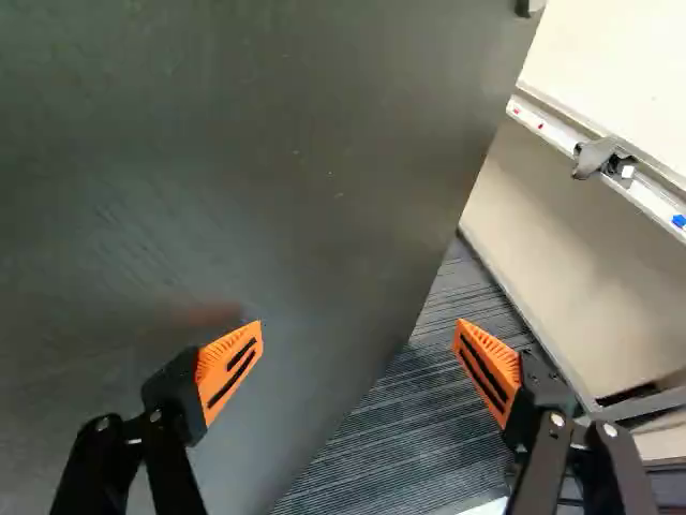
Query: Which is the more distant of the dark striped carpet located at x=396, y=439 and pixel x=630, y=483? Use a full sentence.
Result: Between pixel x=630, y=483 and the dark striped carpet located at x=396, y=439, the one that lies farther from the camera is the dark striped carpet located at x=396, y=439.
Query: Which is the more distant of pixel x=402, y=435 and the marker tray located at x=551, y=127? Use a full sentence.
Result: Between the marker tray located at x=551, y=127 and pixel x=402, y=435, the one that lies farther from the camera is pixel x=402, y=435.
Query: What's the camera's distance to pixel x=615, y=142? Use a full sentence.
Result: Seen from the camera, pixel x=615, y=142 lies at a depth of 54.9 cm.
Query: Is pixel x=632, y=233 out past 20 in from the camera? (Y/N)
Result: Y
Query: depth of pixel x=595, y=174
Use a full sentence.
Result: The depth of pixel x=595, y=174 is 59.1 cm.
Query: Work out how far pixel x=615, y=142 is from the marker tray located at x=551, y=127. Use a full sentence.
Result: A string stretched from pixel x=615, y=142 to the marker tray located at x=551, y=127 would measure 19.7 cm.
